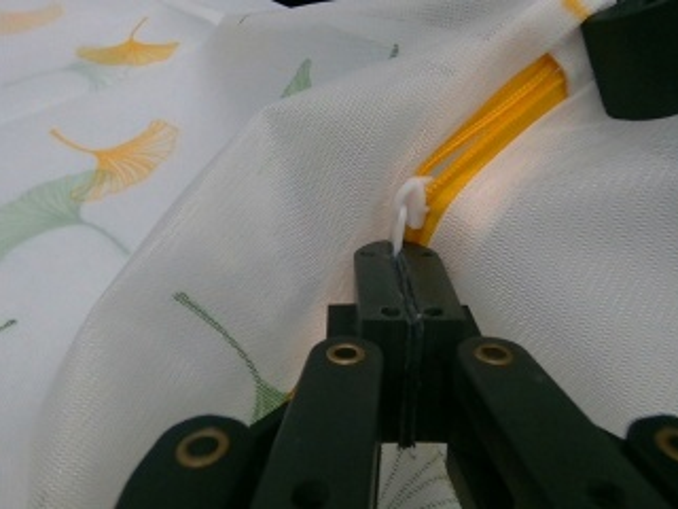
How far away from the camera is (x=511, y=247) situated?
0.102 metres

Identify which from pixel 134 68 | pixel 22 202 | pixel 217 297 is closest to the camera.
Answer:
pixel 217 297

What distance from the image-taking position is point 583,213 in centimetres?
10.3

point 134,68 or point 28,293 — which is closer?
point 28,293

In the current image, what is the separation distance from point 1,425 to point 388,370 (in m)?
0.105

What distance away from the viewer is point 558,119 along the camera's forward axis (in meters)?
0.108

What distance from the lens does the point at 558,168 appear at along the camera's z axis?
0.106 metres

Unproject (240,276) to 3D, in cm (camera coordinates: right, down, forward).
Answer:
(-2.3, 0.5, 10.7)

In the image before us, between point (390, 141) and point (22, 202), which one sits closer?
point (390, 141)

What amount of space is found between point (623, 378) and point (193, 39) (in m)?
0.257

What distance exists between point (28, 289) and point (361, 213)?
0.111 metres

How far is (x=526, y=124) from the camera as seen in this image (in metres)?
0.107

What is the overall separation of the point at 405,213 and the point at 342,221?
0.015 meters

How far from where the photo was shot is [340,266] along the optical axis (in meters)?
0.112

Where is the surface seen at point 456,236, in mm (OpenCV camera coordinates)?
(27, -4, 107)

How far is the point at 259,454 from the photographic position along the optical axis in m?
0.061

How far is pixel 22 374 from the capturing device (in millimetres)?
127

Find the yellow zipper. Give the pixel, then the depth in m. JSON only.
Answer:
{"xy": [488, 132], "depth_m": 0.105}
